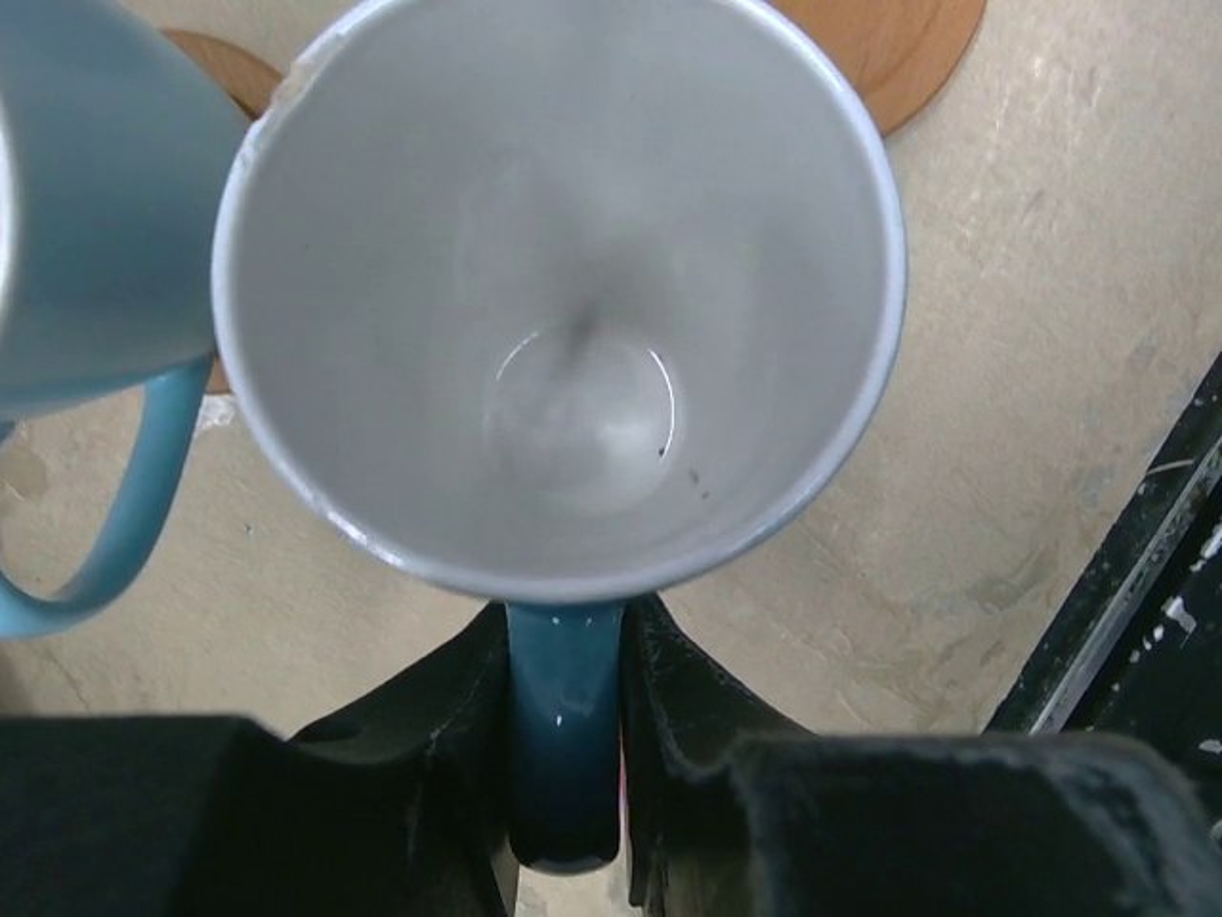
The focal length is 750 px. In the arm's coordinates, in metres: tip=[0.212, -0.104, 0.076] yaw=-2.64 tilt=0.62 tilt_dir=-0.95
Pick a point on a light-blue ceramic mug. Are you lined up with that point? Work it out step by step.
Light-blue ceramic mug: at (558, 258)
Going straight down, the gripper lands at: (579, 589)
Gap right in the picture ≈ -0.005 m
Gap up in the picture ≈ 0.064 m
Picture right, in the arm's axes = (cos(yaw), sin(yaw)) = (cos(-2.64), sin(-2.64)) = (-0.877, -0.481)
Picture up, in the arm's axes = (-sin(yaw), cos(yaw)) = (0.481, -0.877)
Move = gap right * picture right + gap up * picture up = -0.005 * (-0.877, -0.481) + 0.064 * (0.481, -0.877) = (0.035, -0.054) m
Goal = tip + move = (0.212, -0.104) + (0.035, -0.054) = (0.247, -0.158) m
Distance to move = sqrt(0.035^2 + (-0.054)^2) = 0.064 m
Lined up (within 0.02 m)? 0.064 >= 0.02, so no
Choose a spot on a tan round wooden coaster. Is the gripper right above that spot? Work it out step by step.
Tan round wooden coaster: at (898, 48)
Going straight down, the gripper lands at: (579, 589)
Gap right in the picture ≈ 0.070 m
Gap up in the picture ≈ 0.115 m
Picture right, in the arm's axes = (cos(yaw), sin(yaw)) = (cos(-2.64), sin(-2.64)) = (-0.877, -0.481)
Picture up, in the arm's axes = (-sin(yaw), cos(yaw)) = (0.481, -0.877)
Move = gap right * picture right + gap up * picture up = 0.070 * (-0.877, -0.481) + 0.115 * (0.481, -0.877) = (-0.006, -0.135) m
Goal = tip + move = (0.212, -0.104) + (-0.006, -0.135) = (0.206, -0.239) m
Distance to move = sqrt((-0.006)^2 + (-0.135)^2) = 0.135 m
Lined up (within 0.02 m)? 0.135 >= 0.02, so no
